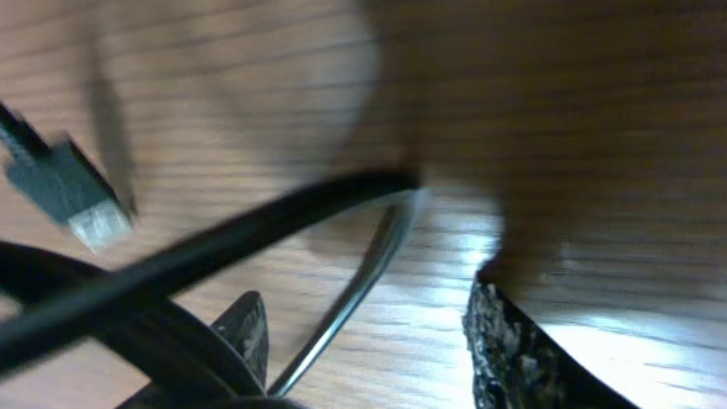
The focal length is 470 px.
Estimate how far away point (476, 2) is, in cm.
7.2
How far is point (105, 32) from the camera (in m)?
0.106
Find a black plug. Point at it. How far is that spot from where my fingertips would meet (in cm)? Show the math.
Where the fingertips would meet: pixel (359, 340), depth ≈ 9.5 cm
Black plug: pixel (55, 176), depth ≈ 12.2 cm
Forward = object depth - fingertip depth = 12.2 - 9.5 = 2.7 cm
Right of the fingertips ≈ -7.9 cm
Down from the fingertips ≈ -3.2 cm
Distance = √(forward² + right² + down²) = √(2.7² + (-7.9)² + (-3.2)²) = 8.9 cm
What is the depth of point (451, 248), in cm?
9.2
